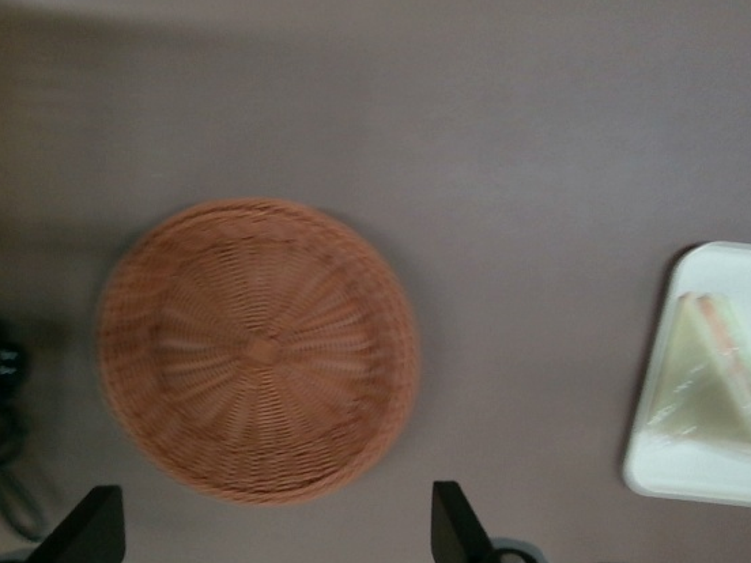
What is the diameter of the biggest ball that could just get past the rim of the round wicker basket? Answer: 27.2 centimetres.
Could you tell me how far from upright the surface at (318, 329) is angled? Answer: 89 degrees.
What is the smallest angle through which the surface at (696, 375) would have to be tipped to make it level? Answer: 1 degree.
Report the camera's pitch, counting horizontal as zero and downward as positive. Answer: 79 degrees.
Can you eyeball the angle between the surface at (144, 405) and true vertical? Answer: 33 degrees.
